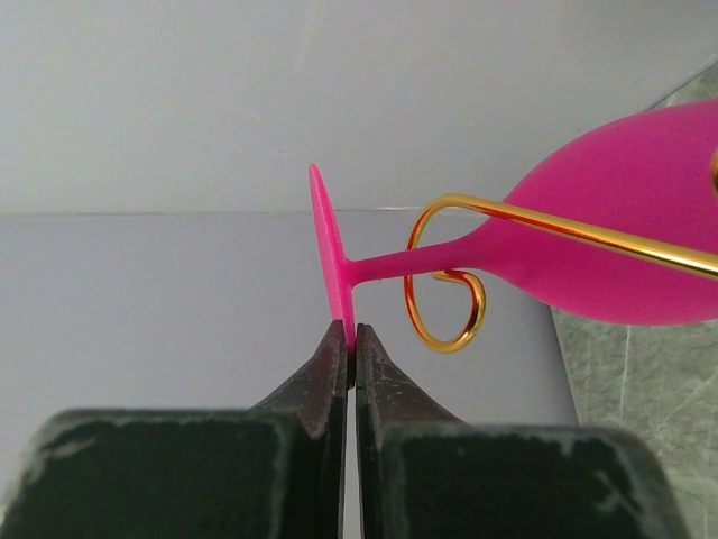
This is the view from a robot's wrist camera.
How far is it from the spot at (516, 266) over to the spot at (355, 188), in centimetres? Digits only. 31.1
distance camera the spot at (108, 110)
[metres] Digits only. 0.286
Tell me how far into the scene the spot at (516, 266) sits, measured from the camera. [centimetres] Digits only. 14.5
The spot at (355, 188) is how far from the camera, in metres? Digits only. 0.439
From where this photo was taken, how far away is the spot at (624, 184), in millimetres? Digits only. 130
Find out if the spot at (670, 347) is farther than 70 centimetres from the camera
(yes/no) no
